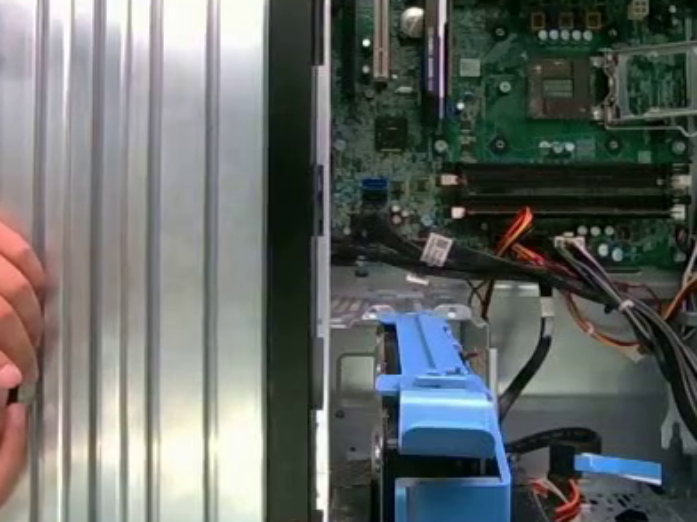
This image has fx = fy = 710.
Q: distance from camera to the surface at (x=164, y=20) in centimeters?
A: Around 48.2 centimeters.
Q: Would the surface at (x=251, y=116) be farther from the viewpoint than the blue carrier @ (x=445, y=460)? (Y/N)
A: Y.
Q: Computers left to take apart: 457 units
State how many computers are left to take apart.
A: 457 units
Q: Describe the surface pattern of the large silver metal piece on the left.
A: It has straight parallel grooves running from top to bottom.
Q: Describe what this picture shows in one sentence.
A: An open computer case shows a green circuit board, bundles of cables and a blue plastic bracket, with a ridged silver metal surface and part of a hand on the left.
